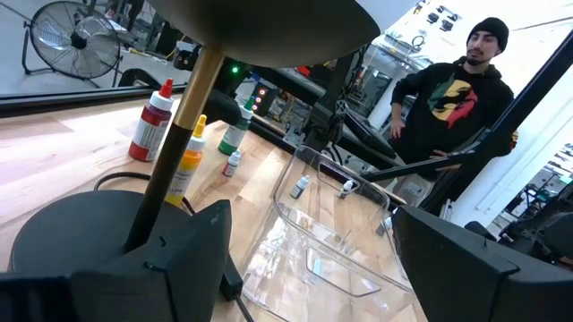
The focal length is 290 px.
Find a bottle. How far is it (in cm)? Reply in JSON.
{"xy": [156, 114], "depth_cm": 39.3}
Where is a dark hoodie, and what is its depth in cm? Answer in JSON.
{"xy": [464, 98], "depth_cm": 151.2}
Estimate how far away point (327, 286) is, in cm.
33.4
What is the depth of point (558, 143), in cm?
224.9
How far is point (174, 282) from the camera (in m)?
0.062
